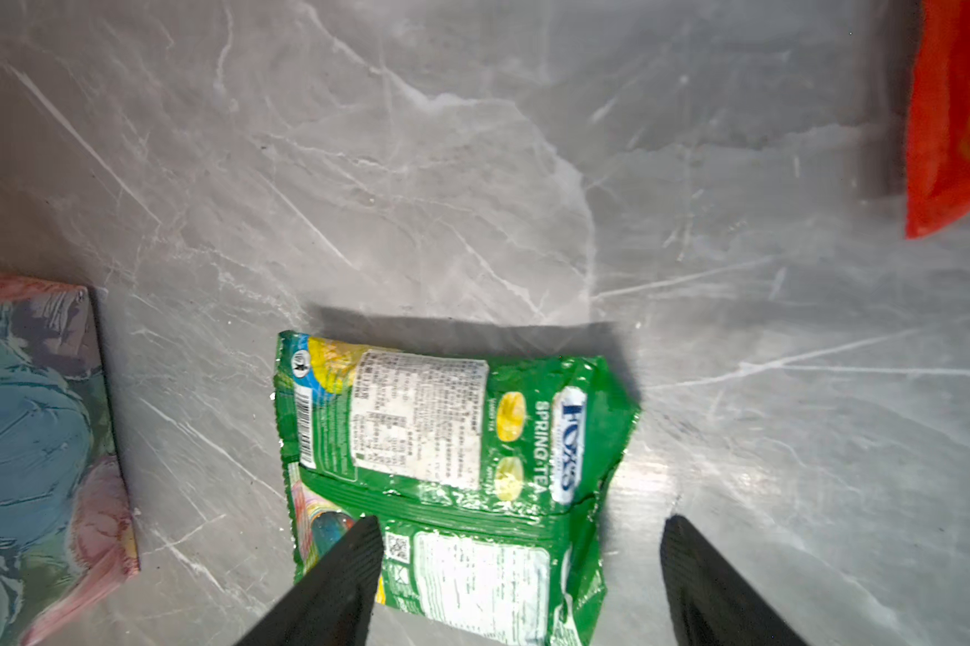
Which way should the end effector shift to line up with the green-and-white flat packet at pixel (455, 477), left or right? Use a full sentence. Measured against the claw, the green-and-white flat packet at pixel (455, 477) lies left.
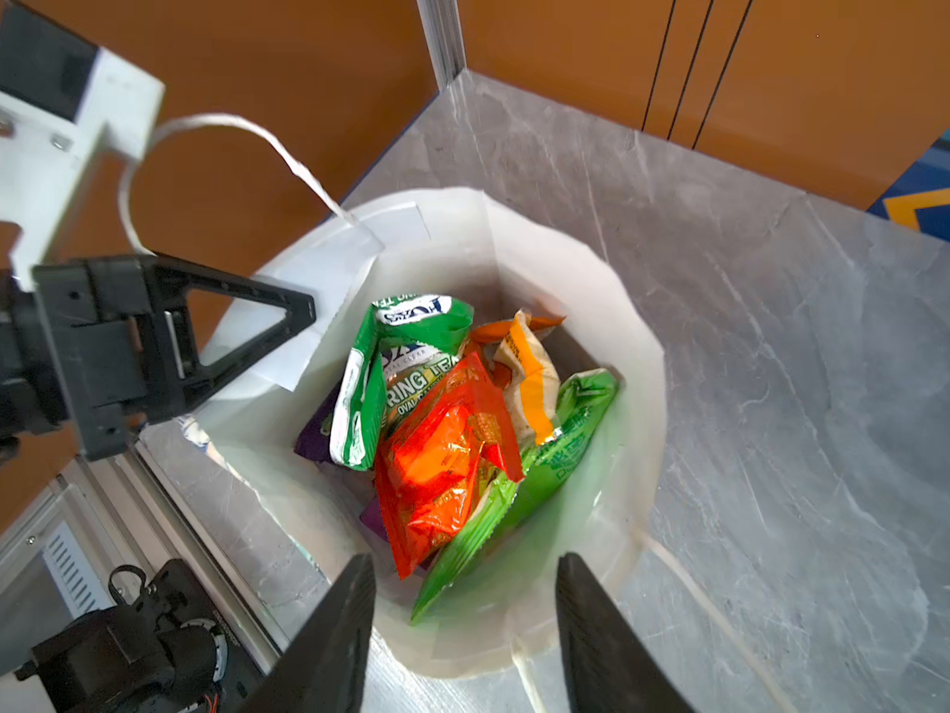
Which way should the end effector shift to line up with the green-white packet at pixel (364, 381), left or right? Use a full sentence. Measured against the claw, the green-white packet at pixel (364, 381) lies left.
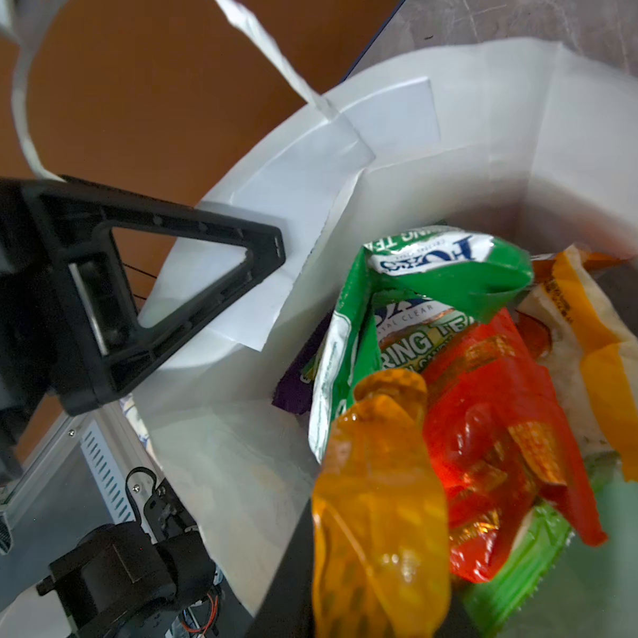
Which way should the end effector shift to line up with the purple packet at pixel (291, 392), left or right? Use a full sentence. Measured against the claw, the purple packet at pixel (291, 392) lies left.
